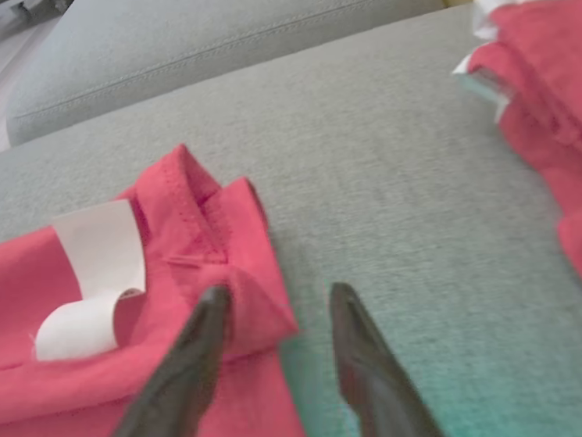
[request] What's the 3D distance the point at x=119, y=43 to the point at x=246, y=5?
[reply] 15.2 centimeters or so.
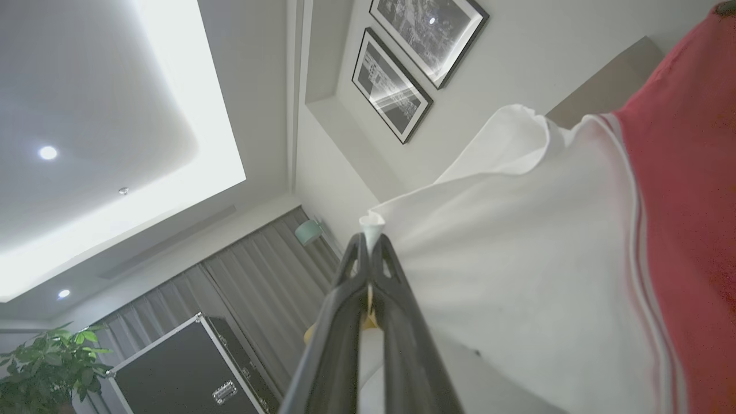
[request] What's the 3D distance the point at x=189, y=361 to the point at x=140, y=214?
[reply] 152.4 centimeters or so.
